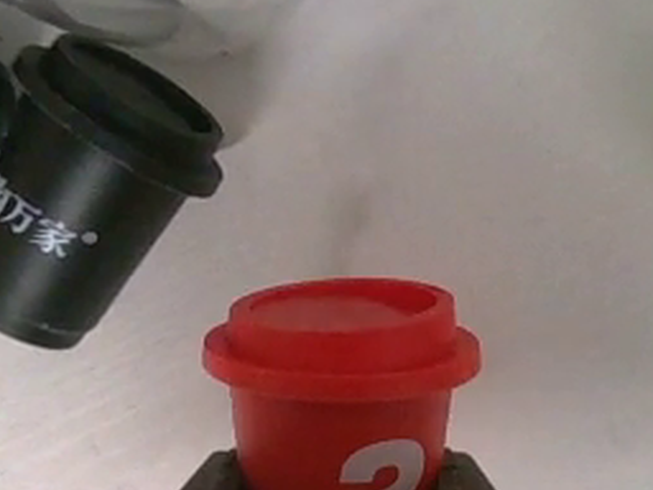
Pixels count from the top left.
Which is at a greater distance from the camera, the spot at (151, 179) or the spot at (325, 80)?
=> spot at (325, 80)
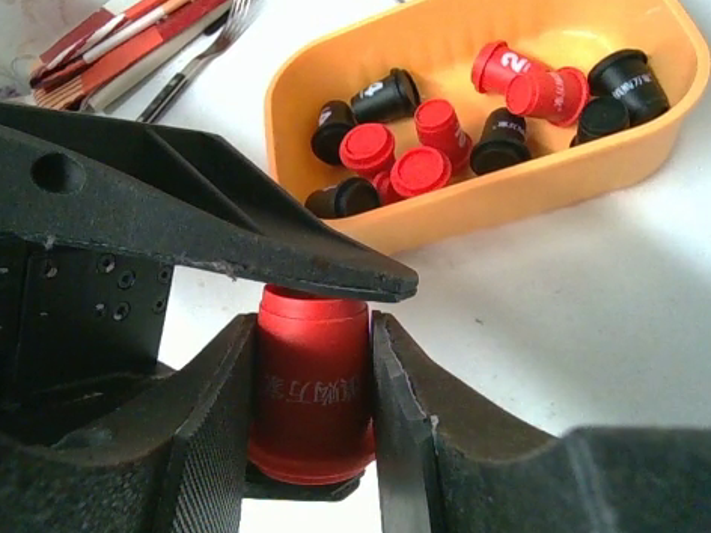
Which is at a greater distance from the camera, the spot at (368, 413) or the spot at (332, 208)?
=> spot at (332, 208)
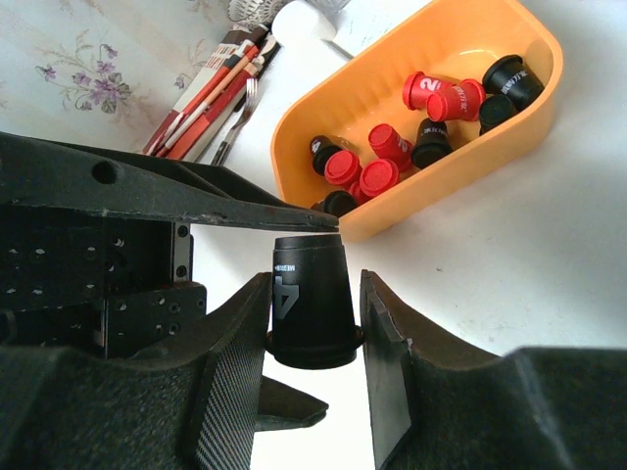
Which is at a greater distance from the camera, the spot at (133, 127) or the spot at (257, 288)?
=> spot at (133, 127)
